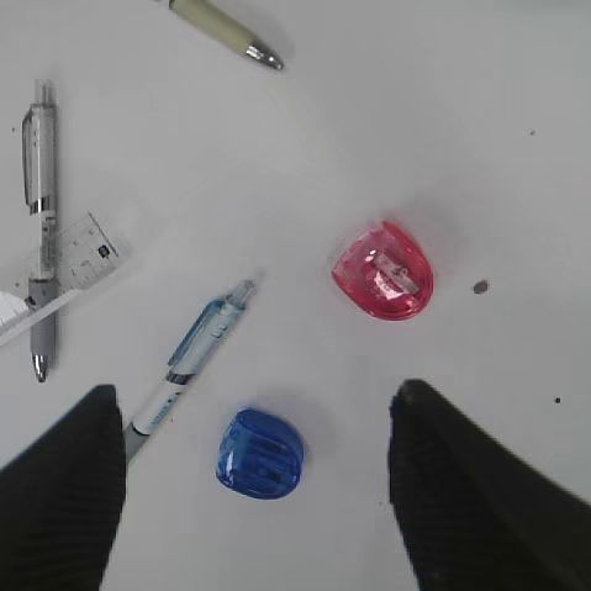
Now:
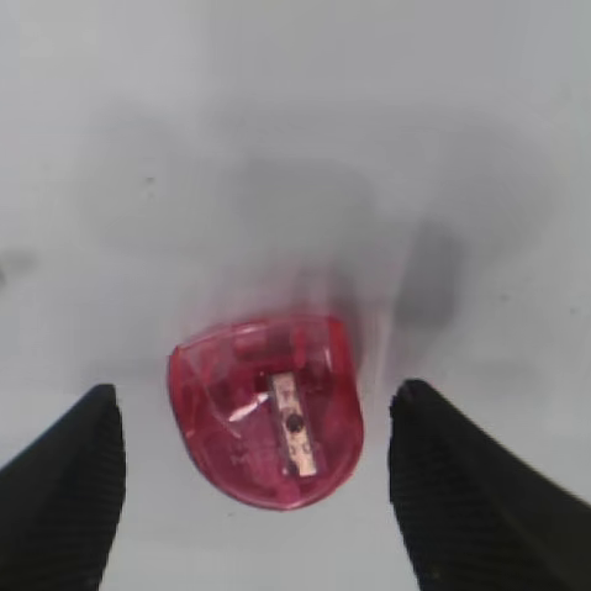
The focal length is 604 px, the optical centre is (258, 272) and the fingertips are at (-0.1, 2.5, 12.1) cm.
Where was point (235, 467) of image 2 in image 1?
[377, 299]
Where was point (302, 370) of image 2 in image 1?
[400, 241]
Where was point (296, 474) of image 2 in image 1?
[404, 293]
